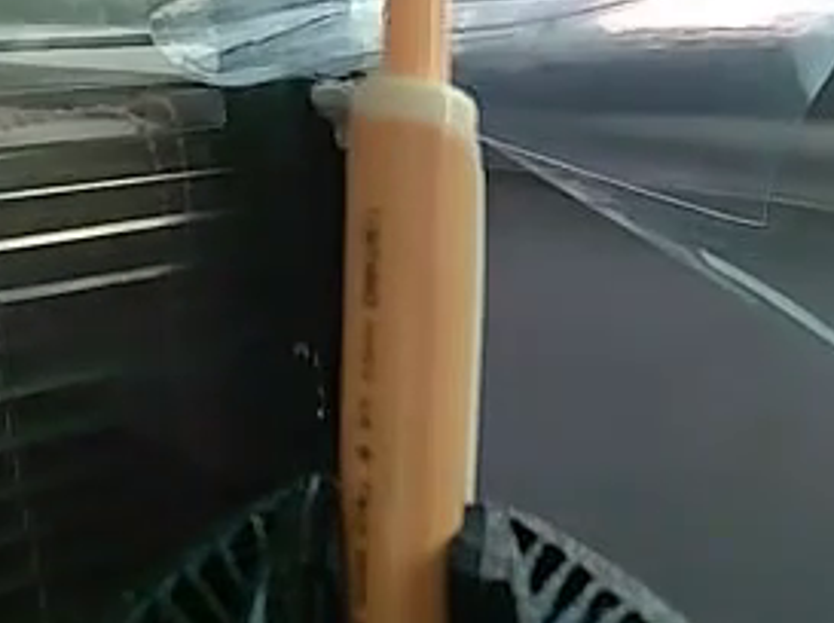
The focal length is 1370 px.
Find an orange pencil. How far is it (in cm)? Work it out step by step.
Location: (413, 285)
Edges: (343, 506), (463, 509)
Size in the image = sqrt((463 - 343)**2 + (509 - 506)**2) = 120 px
True size ~ 1.1 cm
Depth = focal length * true size / size in the image = 1370 * 1.1 / 120 = 12.6 cm
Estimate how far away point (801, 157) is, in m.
0.45
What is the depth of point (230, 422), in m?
0.71
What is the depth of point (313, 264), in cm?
71.3
